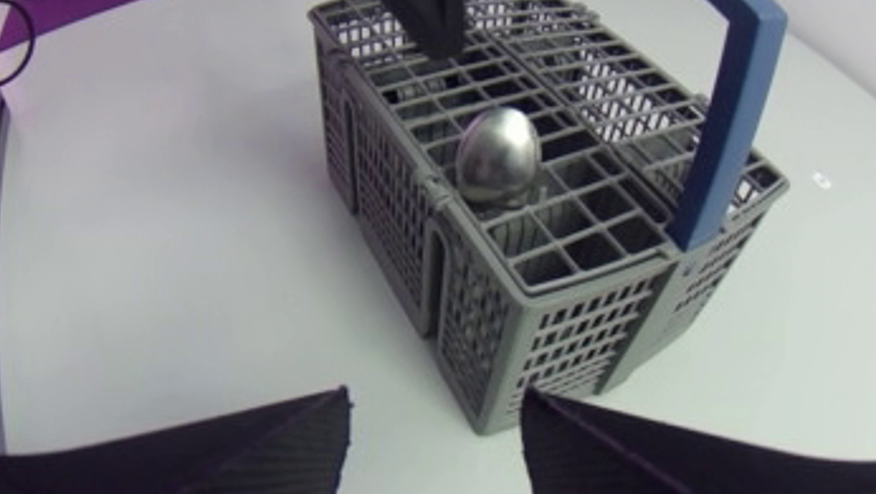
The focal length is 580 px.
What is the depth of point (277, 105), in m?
0.43
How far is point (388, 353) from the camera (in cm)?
29.5
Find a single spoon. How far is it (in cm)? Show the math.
Location: (497, 150)
Edge pixels: (497, 107), (497, 209)
Size in the image = 209 - 107 = 102 px
Real size ≈ 3.4 cm
Depth = focal length · real size / size in the image = 580 · 3.4 / 102 = 19.3 cm
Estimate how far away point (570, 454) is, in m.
0.08
